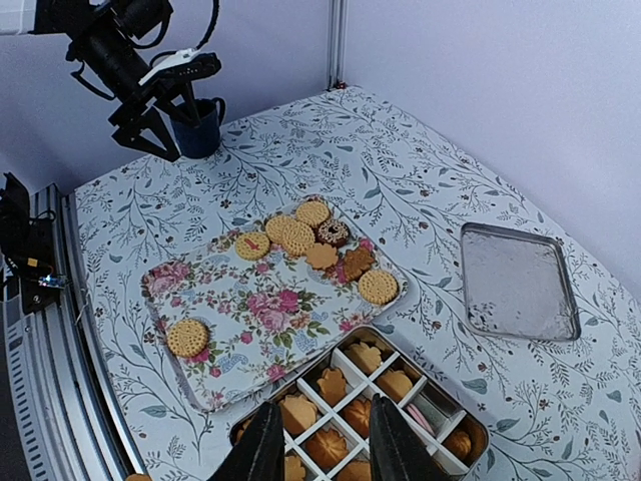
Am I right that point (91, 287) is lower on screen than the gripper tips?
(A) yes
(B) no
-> B
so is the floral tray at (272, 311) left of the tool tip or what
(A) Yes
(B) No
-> A
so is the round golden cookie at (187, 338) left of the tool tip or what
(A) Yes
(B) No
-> A
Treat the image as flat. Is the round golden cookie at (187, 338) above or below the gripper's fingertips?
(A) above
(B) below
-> A
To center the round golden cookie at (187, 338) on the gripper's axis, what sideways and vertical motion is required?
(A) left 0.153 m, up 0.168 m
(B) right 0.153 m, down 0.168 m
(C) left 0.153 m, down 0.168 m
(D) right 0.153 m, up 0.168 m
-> C
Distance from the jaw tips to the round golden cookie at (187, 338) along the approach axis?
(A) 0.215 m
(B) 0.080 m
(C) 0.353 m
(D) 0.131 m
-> A
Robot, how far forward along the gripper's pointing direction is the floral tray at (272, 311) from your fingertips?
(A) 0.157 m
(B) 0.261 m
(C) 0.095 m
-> B
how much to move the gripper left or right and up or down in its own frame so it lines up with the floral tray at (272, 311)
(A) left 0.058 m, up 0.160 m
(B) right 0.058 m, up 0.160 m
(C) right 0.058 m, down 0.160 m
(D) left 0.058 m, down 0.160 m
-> D
